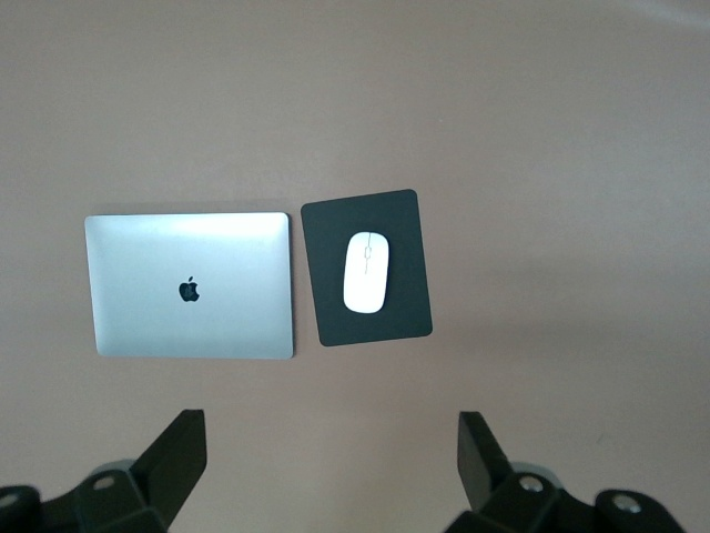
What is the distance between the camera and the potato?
Not visible

The surface at (575, 79) — depth?
0.562 metres

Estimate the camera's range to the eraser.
Not found

Give a pixel on the mouse, and its distance along the optical axis in m.
(367, 271), 0.590 metres

